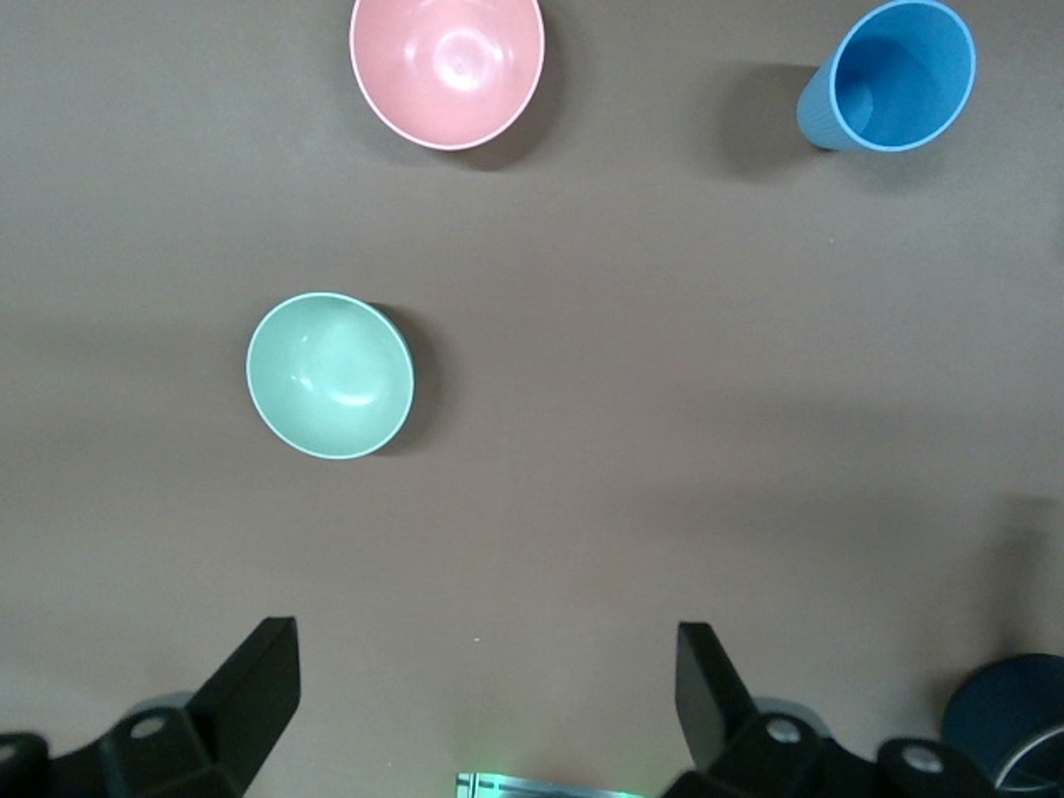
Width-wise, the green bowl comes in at 0.13 m.
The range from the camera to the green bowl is 0.56 m.
